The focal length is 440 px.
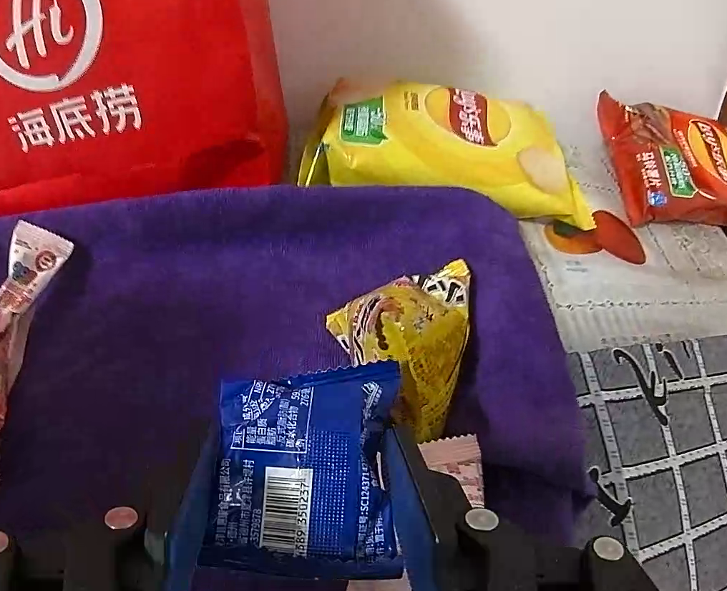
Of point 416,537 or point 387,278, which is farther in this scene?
point 387,278

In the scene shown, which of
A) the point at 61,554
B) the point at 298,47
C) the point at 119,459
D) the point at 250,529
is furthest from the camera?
the point at 298,47

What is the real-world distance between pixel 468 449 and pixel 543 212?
16.9cm

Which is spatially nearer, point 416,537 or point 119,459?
point 416,537

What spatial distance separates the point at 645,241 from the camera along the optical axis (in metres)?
0.279

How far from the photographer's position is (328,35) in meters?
0.290

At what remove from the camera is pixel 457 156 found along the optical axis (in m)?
0.255

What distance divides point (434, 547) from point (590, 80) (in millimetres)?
395

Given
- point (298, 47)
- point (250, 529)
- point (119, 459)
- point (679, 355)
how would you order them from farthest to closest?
point (298, 47), point (679, 355), point (119, 459), point (250, 529)

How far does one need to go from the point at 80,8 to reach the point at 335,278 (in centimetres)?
19.8

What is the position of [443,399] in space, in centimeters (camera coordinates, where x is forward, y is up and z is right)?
(16.2, -3.9, 3.1)

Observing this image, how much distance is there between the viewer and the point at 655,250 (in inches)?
10.78

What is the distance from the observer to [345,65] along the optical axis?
30.9cm

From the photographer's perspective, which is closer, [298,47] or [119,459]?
[119,459]

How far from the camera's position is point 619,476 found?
16.4 centimetres

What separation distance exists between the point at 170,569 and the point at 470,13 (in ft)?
1.202

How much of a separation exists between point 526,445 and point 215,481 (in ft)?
0.343

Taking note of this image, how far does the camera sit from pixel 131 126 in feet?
0.678

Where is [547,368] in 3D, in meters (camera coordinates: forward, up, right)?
(0.167, -0.028, 0.076)

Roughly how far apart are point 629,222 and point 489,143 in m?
0.130

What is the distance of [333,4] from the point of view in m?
0.273

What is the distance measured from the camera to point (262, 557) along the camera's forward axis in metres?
0.092

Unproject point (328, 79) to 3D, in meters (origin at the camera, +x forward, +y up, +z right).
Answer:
(0.316, 0.170, -0.023)
